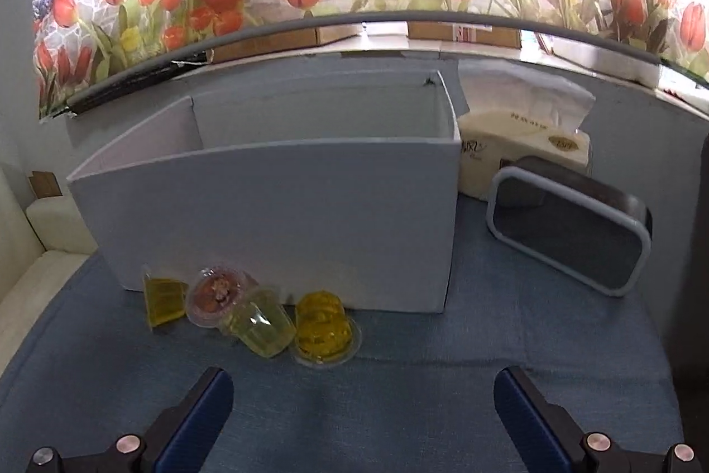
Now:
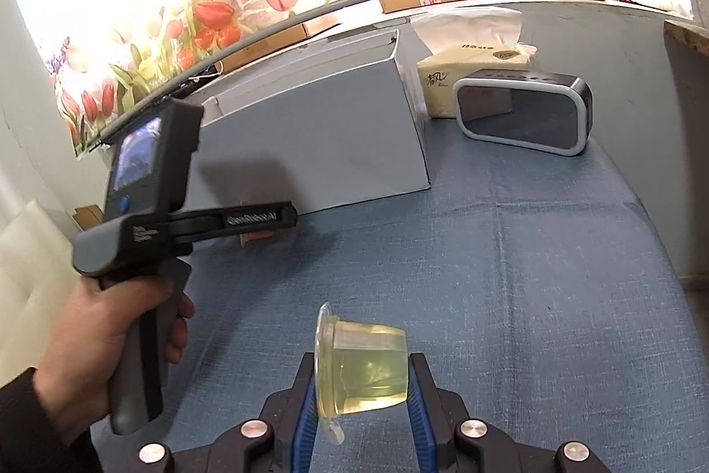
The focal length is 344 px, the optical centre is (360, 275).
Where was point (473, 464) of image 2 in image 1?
on the gripper
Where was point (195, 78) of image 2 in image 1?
[179, 63]
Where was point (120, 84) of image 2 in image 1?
[98, 49]
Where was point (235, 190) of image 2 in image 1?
[185, 254]
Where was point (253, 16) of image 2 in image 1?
[262, 6]
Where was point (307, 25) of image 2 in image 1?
[320, 31]
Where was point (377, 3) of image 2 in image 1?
[405, 25]
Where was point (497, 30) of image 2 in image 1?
[558, 108]
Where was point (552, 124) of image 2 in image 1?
[601, 252]
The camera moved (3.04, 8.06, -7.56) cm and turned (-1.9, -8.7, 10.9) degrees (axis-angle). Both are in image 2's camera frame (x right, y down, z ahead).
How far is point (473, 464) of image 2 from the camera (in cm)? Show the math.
Match in image 1: it moves with the camera, so can't triangulate
Depth by eye ≈ 6.8 cm
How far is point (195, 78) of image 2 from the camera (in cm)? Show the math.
Match in image 1: (179, 63)
Lens distortion: too large to triangulate
Depth by eye ≈ 57.1 cm
